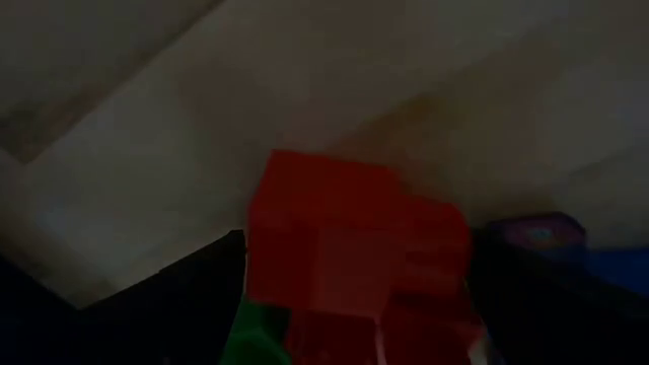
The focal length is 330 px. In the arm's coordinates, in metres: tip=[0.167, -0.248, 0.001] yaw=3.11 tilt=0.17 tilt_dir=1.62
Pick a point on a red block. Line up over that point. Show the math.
Red block: pixel (354, 243)
Spot straight below the gripper: (357, 242)
Offset right in the image ≈ -0.004 m
Offset up in the image ≈ 0.019 m
Image right, in the arm's axes = (cos(yaw), sin(yaw)) = (cos(3.11), sin(3.11)) = (-1.000, 0.032)
Image up, in the arm's axes = (-sin(yaw), cos(yaw)) = (-0.032, -1.000)
Move = offset right × image right + offset up × image up = -0.004 × (-1.000, 0.032) + 0.019 × (-0.032, -1.000) = (0.003, -0.019) m
New position = tip + move = (0.167, -0.248) + (0.003, -0.019) = (0.170, -0.267) m
Length of the move = √(0.003² + (-0.019)²) = 0.019 m
Already lined up (within 0.02 m)? 0.019 < 0.02, so yes
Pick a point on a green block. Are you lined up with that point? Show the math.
Green block: pixel (254, 340)
Spot straight below the gripper: (357, 242)
Offset right in the image ≈ -0.034 m
Offset up in the image ≈ -0.025 m
Image right, in the arm's axes = (cos(yaw), sin(yaw)) = (cos(3.11), sin(3.11)) = (-1.000, 0.032)
Image up, in the arm's axes = (-sin(yaw), cos(yaw)) = (-0.032, -1.000)
Move = offset right × image right + offset up × image up = -0.034 × (-1.000, 0.032) + (-0.025) × (-0.032, -1.000) = (0.035, 0.024) m
New position = tip + move = (0.167, -0.248) + (0.035, 0.024) = (0.202, -0.224) m
Length of the move = √(0.035² + 0.024²) = 0.042 m
Lined up (within 0.02 m)? 0.042 ≥ 0.02, so no
